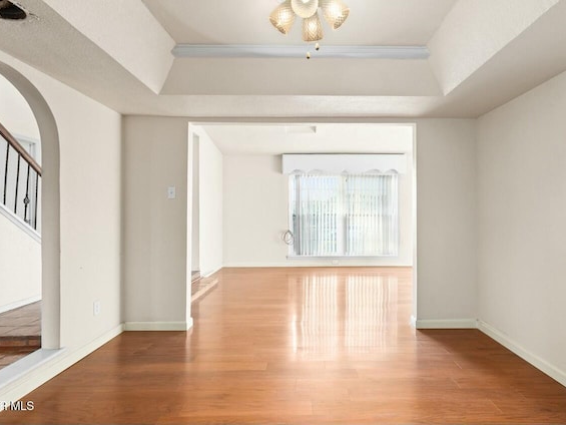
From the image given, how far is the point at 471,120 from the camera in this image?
3.81 m

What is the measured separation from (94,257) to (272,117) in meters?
2.13

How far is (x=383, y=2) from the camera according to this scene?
249 cm

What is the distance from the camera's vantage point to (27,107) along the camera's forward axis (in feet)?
17.6

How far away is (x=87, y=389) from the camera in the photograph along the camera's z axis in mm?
2513

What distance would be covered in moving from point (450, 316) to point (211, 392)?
2.58 metres

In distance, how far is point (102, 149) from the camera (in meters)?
3.40

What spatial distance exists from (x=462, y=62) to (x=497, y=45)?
46 cm

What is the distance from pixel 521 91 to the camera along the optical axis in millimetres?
2967

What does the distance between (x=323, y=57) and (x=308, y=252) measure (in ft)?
17.6

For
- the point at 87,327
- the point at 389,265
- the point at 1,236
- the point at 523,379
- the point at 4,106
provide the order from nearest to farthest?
1. the point at 523,379
2. the point at 87,327
3. the point at 1,236
4. the point at 4,106
5. the point at 389,265

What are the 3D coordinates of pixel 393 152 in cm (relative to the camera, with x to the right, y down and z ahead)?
(235, -127, 785)

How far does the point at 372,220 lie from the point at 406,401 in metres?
5.91

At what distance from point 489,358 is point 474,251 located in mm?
1176

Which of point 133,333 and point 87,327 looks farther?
point 133,333

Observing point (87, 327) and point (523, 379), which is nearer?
point (523, 379)

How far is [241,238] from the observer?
8.01 m

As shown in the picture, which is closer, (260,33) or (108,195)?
(260,33)

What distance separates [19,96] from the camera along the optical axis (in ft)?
17.2

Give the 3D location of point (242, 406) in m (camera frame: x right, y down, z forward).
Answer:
(-0.25, 1.19, 2.28)

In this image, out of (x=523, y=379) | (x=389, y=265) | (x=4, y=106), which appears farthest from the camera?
(x=389, y=265)

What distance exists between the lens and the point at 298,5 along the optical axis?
6.68 ft

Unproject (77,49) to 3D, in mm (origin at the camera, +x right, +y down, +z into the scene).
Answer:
(-1232, -977, 2227)
